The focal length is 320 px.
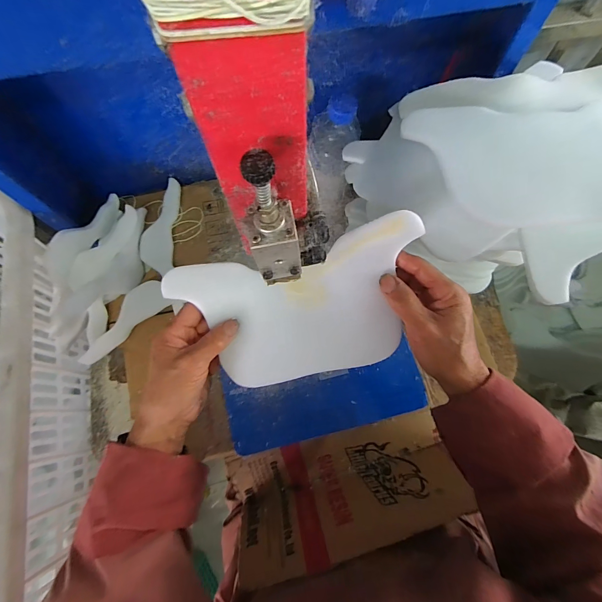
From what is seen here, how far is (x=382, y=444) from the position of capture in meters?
0.518

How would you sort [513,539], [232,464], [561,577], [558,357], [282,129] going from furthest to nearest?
[558,357], [232,464], [513,539], [561,577], [282,129]

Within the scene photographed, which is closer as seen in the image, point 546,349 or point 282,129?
point 282,129

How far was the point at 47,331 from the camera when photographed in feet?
1.639

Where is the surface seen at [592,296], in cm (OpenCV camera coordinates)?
(71.4, -1.1, 78.3)

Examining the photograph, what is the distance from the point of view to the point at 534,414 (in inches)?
11.17

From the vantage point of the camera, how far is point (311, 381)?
505mm

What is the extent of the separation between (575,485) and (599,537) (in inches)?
1.43

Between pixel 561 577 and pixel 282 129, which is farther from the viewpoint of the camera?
pixel 561 577

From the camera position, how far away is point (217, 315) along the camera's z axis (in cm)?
33.7

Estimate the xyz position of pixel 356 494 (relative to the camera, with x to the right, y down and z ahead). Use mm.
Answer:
(81, 281, 466)

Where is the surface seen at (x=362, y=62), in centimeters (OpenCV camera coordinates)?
(8.9, -34.3, 46.1)

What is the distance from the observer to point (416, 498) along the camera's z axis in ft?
1.434

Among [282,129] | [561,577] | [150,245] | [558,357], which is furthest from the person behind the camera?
[558,357]

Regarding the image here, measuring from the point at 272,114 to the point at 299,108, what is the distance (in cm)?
1.5

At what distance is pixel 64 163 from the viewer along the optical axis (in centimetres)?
49.0

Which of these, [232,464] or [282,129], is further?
[232,464]

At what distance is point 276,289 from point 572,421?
2.085ft

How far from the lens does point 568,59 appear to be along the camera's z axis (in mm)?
605

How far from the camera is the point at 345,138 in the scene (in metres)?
0.487

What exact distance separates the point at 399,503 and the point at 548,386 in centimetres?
43.4

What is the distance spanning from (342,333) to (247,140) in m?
0.214

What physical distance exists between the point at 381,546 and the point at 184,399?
11.99 inches
